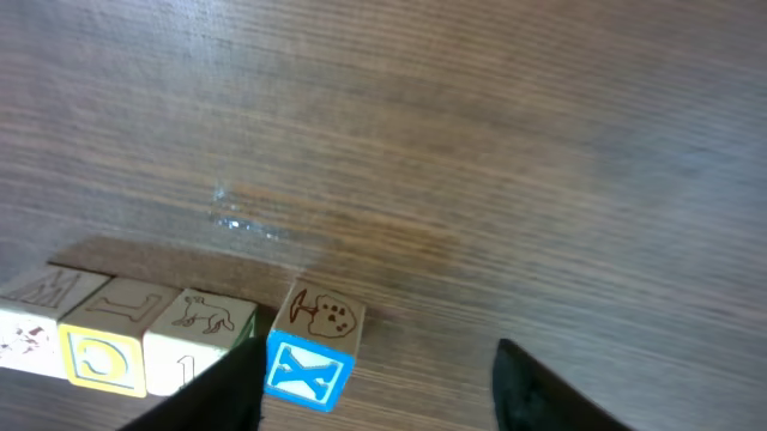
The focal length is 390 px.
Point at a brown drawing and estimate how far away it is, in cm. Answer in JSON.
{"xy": [200, 311], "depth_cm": 14.7}
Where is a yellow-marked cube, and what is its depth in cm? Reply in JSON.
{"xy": [102, 328], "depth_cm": 13.3}
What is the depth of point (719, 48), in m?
0.112
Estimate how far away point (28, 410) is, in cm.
19.7
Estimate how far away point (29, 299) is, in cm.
13.9
